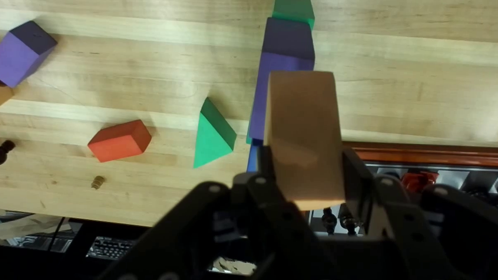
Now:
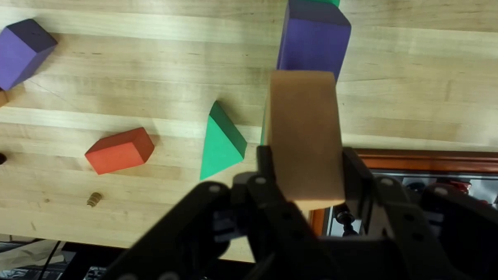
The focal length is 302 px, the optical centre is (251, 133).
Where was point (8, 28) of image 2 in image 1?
[11, 32]
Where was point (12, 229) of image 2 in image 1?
[23, 206]
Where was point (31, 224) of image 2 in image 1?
[41, 202]
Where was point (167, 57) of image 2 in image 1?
[161, 58]
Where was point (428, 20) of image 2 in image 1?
[402, 28]
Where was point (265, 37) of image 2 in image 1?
[251, 41]
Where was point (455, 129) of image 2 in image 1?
[426, 125]
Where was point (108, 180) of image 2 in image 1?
[110, 165]
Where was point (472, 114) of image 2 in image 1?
[442, 112]
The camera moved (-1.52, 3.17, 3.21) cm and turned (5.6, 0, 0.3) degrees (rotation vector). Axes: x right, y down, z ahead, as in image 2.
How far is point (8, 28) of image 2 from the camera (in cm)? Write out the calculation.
Match in image 1: (11, 32)
Lens distortion: small
With the camera's turn undone = (11, 32) rotated by (-5.6, 0, -0.3) degrees = (17, 65)
Parallax in y = 65 - 28 = 37 px
Pixels from centre = 65 - 133 = -68 px
Depth = (focal length * move down - pixels from centre * move ahead) / parallax = (302 * 3.17 - (-68) * 3.21) / 37 = (957.34 - (-218.28)) / 37 = 1175.62 / 37 = 31.8 cm
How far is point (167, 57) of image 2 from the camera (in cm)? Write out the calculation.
Match in image 1: (161, 58)
Lens distortion: small
With the camera's turn undone = (161, 58) rotated by (-5.6, 0, -0.3) degrees = (162, 89)
Parallax in y = 89 - 57 = 32 px
Pixels from centre = 89 - 133 = -44 px
Depth = (focal length * move down - pixels from centre * move ahead) / parallax = (302 * 3.17 - (-44) * 3.21) / 32 = (957.34 - (-141.24)) / 32 = 1098.58 / 32 = 34.3 cm
